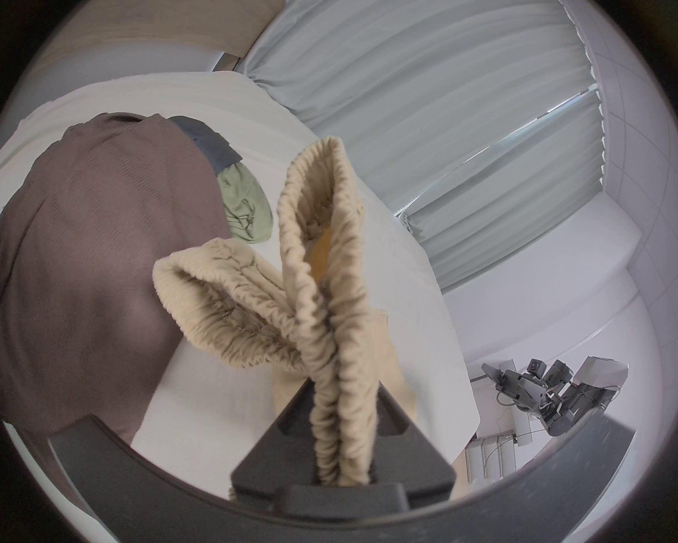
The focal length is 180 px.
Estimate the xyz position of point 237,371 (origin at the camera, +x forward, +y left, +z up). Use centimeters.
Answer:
(16.5, 10.8, -10.5)

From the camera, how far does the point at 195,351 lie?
144mm

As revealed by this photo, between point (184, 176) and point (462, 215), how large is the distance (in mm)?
1722

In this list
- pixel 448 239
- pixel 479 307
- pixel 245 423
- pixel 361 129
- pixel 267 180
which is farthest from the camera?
pixel 479 307

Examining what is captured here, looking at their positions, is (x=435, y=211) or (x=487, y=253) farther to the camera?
(x=487, y=253)

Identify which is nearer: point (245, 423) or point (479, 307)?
point (245, 423)

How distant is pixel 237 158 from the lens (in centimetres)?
26.0

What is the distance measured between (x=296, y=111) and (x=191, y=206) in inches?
40.91

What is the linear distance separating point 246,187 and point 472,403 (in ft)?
4.288

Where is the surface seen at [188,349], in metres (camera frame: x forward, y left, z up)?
(0.138, 0.146, -0.075)

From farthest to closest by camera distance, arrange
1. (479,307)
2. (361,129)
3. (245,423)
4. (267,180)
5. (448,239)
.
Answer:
(479,307) > (448,239) > (361,129) > (267,180) > (245,423)

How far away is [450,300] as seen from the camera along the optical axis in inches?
79.47

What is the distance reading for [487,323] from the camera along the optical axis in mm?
1667

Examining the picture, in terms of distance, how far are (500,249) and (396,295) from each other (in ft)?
6.022

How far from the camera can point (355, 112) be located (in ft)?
2.758

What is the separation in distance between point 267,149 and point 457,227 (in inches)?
63.69

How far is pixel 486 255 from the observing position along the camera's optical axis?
1608 mm

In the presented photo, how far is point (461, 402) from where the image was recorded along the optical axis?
0.593 metres

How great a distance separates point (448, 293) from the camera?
205.9 cm

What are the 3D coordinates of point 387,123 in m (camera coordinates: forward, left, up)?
(0.878, -0.284, 0.874)

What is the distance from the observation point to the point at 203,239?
0.175m

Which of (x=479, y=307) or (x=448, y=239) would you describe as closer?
(x=448, y=239)

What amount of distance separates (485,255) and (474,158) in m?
1.085
